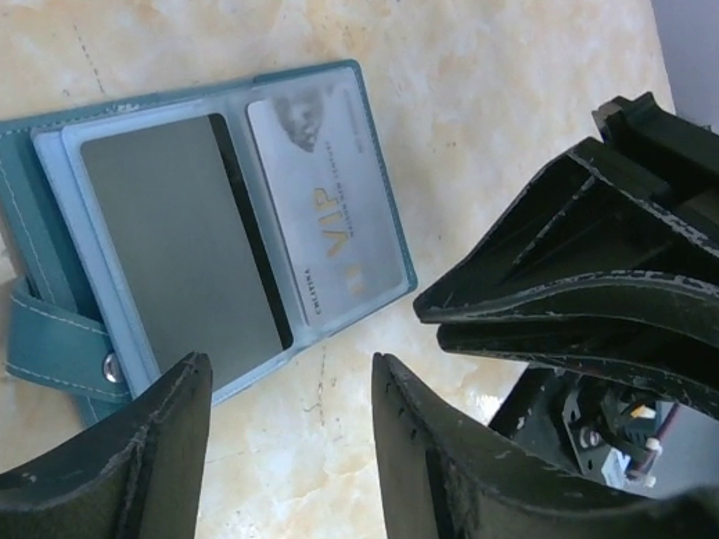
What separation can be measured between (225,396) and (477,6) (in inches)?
10.24

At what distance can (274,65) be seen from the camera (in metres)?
0.23

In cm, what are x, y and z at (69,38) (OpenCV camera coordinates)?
(-8.7, -7.0, 17.2)

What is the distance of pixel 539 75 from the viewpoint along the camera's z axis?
391 mm

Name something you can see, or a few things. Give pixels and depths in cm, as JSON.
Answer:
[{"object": "white VIP card", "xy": [330, 207], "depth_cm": 23.0}, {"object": "open teal card case", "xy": [47, 250], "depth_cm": 15.7}]

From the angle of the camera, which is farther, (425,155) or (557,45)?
(557,45)

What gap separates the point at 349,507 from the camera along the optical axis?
9.87 inches

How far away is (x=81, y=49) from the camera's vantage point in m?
0.17

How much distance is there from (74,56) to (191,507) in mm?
137

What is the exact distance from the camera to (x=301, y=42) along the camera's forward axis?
24.2 cm

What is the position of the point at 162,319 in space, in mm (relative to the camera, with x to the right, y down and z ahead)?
(-61, 15, 178)

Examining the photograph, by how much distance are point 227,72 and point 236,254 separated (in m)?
0.07

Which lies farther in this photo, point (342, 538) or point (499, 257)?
point (342, 538)

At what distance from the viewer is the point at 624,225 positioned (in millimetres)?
199

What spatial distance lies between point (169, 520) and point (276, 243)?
0.425ft

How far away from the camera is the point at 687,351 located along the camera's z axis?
0.625ft

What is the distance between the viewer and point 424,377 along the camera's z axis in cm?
29.3

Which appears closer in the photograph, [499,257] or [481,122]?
[499,257]
